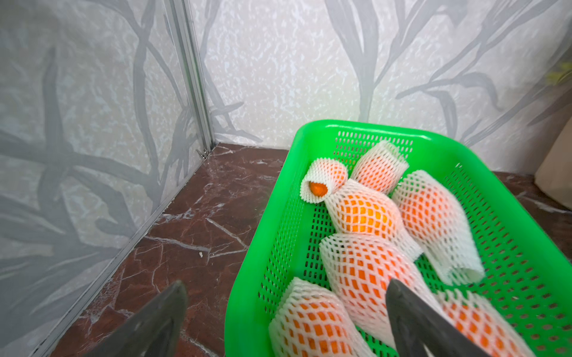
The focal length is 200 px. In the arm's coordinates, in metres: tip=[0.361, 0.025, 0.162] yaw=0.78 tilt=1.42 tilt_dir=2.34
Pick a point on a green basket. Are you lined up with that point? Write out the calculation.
Green basket: pixel (517, 274)
Going straight down, the gripper lands: below the picture
Gap right in the picture ~ 0.220 m
Gap up in the picture ~ 0.054 m
Picture right, in the arm's axes = (cos(yaw), sin(yaw)) = (cos(0.78), sin(0.78)) = (0.711, 0.703)
Picture up, in the arm's axes = (-sin(yaw), cos(yaw)) = (-0.703, 0.711)
Move = gap right * picture right + gap up * picture up = 0.220 * (0.711, 0.703) + 0.054 * (-0.703, 0.711) = (0.118, 0.193) m
New position = tip + move = (0.361, 0.025) + (0.118, 0.193) = (0.479, 0.218) m
Length of the move = sqrt(0.118**2 + 0.193**2) = 0.226 m
Lined up (within 0.02 m)? 0.226 >= 0.02, so no
